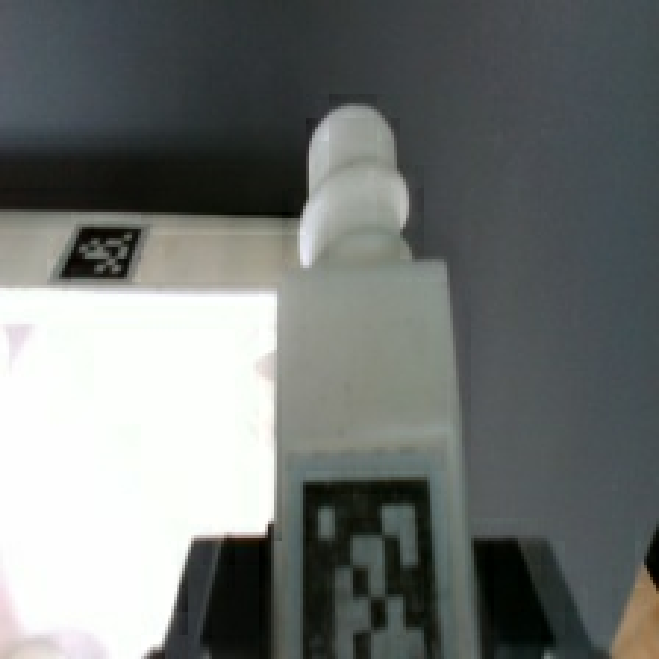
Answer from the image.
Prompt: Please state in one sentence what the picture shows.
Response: The picture shows a close view of a white block-like piece with a ribbed, rounded tip and a black-and-white square marker, set against a dark grey surface and a very bright area.

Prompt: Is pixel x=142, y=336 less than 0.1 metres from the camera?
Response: No.

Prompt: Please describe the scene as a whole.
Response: A pale block bearing a black-and-white pattern and topped by a ribbed, rounded tip extends upward from the bottom of the view, with dark parts on either side of its base. To the left is an overexposed bright area bordered along the top by a pale strip that carries another patterned marker. A plain dark grey surface fills most of the top and right of the view, and a small tan area is visible at the lower right.

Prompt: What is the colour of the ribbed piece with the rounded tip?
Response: White.

